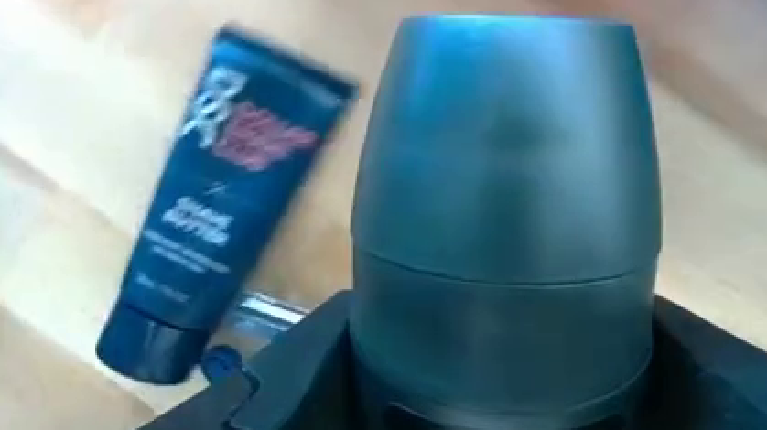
<question>If the photo were flipped vertically, which side would the dark tube be on, right or left?</question>
<answer>left</answer>
<question>A person stands in front of the camera, facing it. Which of their hands, left or right, is nearer to the dark tube?</question>
<answer>right</answer>
<question>Swinging the camera to the right, is the grey-silver oval container at [502, 169] lost from view later or earlier than the middle of the current shot?</question>
<answer>later</answer>
